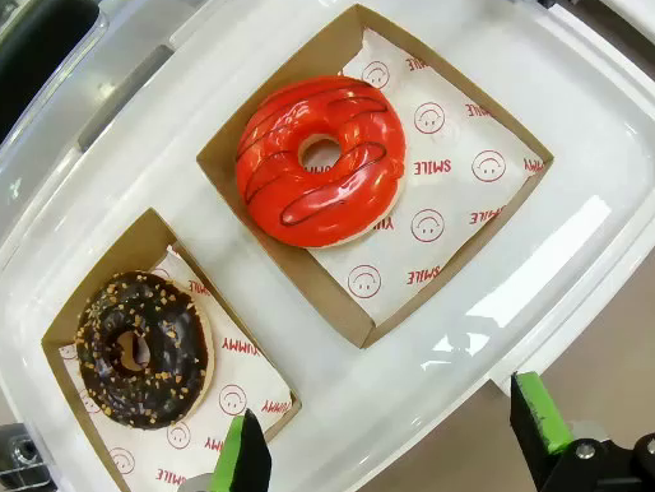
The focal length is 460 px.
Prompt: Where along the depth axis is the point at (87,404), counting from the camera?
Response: Around 27.1 cm.

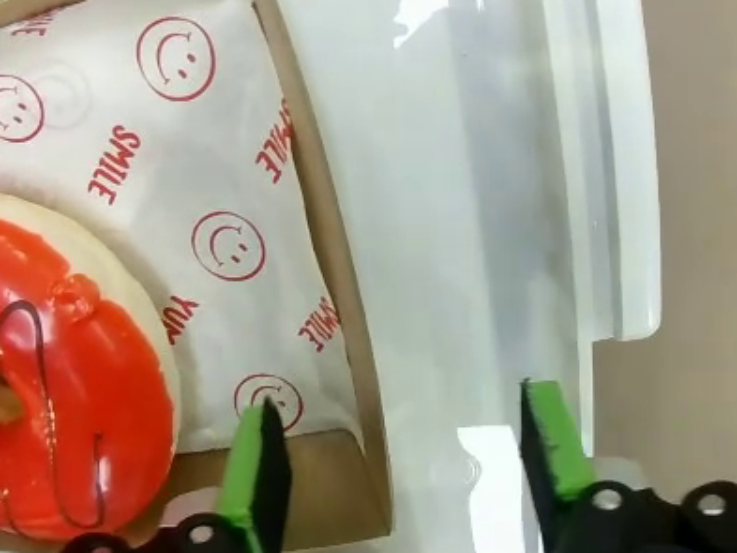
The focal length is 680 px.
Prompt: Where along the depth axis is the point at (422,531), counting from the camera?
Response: Around 19.2 cm.

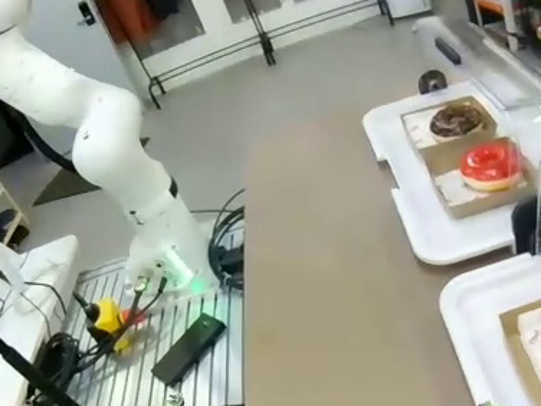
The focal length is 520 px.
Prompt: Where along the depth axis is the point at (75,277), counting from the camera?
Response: Around 124.0 cm.

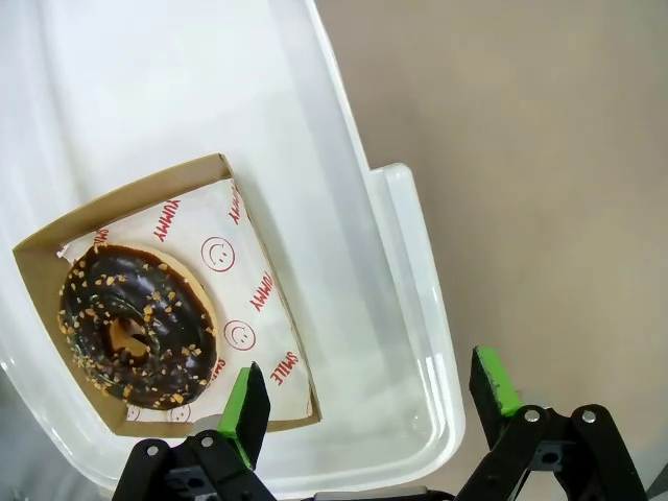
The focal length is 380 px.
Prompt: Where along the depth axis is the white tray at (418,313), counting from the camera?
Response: Around 16.5 cm.

